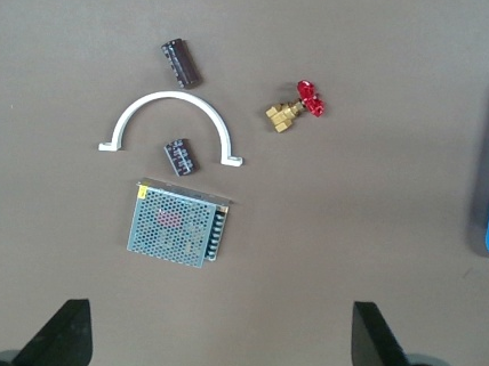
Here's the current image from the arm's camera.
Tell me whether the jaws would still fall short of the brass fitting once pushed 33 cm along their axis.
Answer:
yes
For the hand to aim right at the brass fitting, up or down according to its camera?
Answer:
up
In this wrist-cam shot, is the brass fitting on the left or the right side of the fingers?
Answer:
right
